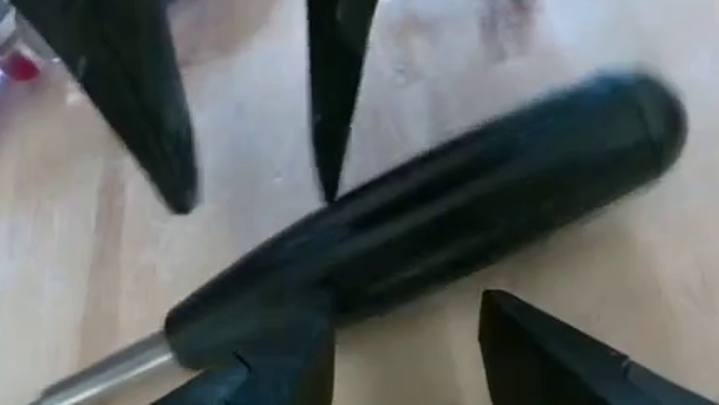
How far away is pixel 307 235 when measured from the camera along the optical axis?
0.114 meters

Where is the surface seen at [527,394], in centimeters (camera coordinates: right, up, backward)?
(2.5, -2.8, -8.0)

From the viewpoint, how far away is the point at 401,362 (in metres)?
0.123

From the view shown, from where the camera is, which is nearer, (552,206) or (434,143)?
(552,206)

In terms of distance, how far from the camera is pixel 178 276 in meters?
0.147

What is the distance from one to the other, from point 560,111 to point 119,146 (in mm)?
134

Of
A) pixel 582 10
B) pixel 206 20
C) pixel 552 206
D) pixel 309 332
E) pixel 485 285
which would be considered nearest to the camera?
pixel 309 332

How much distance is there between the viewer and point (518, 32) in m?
0.152

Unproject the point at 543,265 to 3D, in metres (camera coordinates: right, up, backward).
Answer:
(0.042, -0.014, -0.124)

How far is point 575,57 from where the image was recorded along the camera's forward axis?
0.144 metres

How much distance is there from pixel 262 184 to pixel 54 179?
7.6 centimetres

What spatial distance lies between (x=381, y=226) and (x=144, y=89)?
0.186ft

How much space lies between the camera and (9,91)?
197 millimetres

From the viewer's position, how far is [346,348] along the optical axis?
127 mm

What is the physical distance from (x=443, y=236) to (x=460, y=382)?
0.115 feet

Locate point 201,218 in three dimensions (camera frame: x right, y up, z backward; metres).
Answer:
(-0.045, -0.005, -0.153)

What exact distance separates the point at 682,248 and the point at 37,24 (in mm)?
138

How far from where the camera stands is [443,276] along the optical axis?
0.110 m

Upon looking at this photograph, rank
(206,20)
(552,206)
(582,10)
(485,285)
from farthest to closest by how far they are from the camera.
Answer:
(206,20), (582,10), (485,285), (552,206)

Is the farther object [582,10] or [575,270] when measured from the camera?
[582,10]

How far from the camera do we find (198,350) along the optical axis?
0.119 meters

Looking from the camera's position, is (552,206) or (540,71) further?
(540,71)

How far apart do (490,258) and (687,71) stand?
0.242ft
